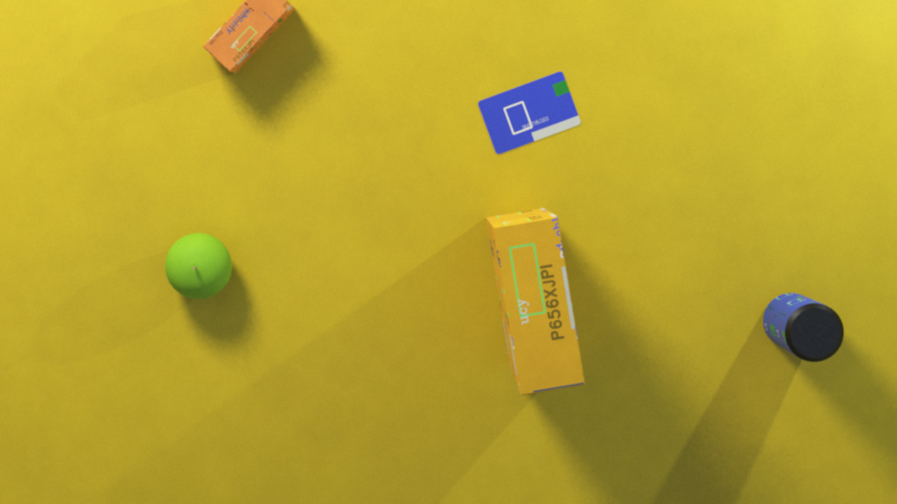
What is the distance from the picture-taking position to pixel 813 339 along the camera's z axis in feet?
6.356

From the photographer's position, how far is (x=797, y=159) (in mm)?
2063

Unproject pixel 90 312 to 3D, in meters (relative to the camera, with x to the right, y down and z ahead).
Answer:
(-0.341, 0.058, 2.062)

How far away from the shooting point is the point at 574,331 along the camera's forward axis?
1848 mm

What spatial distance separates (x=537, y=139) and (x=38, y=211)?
0.479 metres

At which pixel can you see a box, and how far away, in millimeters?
(535,301), 1846 millimeters

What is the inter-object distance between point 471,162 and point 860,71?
0.380 m

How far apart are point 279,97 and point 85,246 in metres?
0.234

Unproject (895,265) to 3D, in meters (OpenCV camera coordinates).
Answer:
(0.428, 0.013, 2.069)

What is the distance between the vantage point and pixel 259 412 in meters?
2.069

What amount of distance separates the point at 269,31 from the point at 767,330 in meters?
0.546

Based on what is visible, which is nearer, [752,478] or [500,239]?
[500,239]

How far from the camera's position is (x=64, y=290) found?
6.759ft

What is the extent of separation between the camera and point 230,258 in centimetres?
202.8

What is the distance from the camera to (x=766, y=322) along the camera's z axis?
204.6 centimetres

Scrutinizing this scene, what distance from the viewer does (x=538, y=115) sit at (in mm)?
2056
